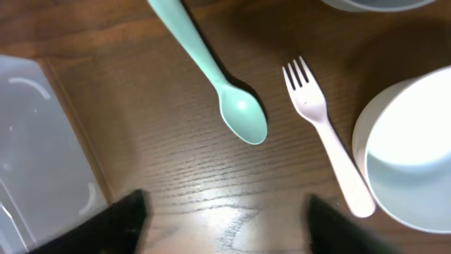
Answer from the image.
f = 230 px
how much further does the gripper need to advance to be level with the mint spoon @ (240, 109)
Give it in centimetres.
Roughly 11.3cm

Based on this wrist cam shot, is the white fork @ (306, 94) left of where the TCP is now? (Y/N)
N

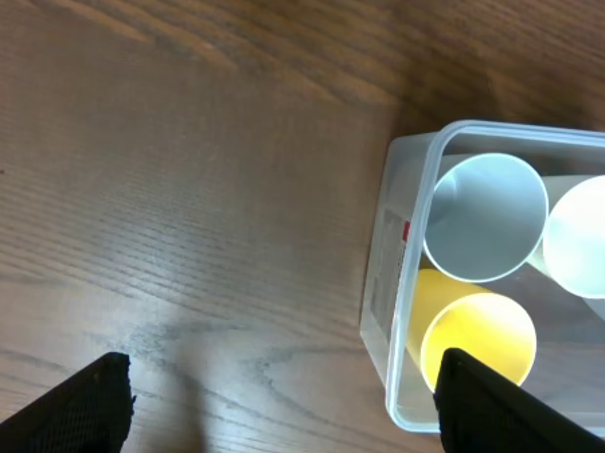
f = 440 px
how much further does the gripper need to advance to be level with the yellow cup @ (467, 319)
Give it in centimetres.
Roughly 14.7cm

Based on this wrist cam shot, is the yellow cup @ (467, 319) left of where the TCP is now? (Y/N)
N

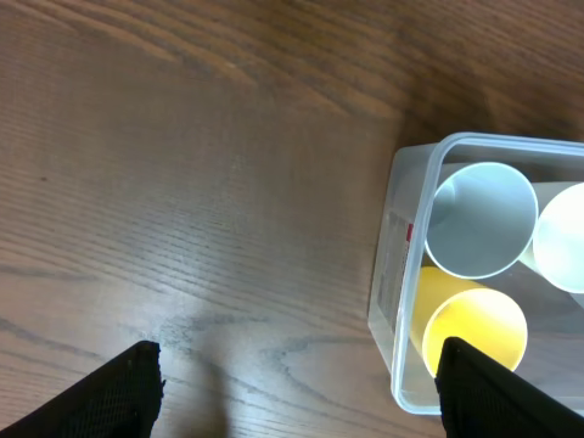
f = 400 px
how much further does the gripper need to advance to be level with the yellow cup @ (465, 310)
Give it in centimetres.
Roughly 14.7cm

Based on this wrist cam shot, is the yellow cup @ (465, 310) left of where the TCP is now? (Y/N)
N

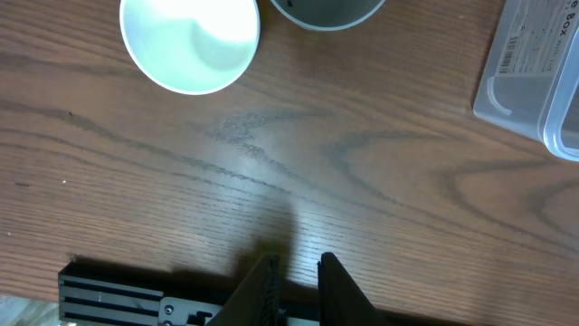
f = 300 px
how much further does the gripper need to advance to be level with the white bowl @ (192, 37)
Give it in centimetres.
Roughly 17.9cm

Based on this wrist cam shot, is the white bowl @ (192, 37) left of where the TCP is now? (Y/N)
Y

